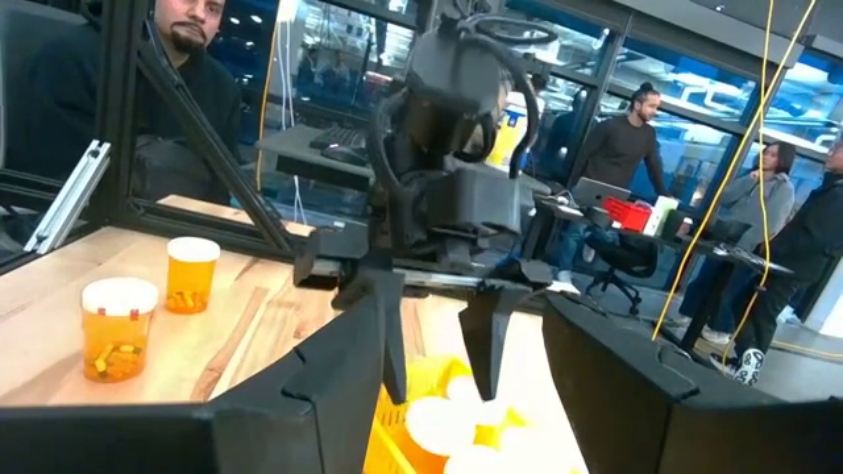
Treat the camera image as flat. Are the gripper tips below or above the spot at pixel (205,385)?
Above.
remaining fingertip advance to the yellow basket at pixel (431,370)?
0.196 metres.
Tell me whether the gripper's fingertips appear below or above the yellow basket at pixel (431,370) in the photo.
Above.
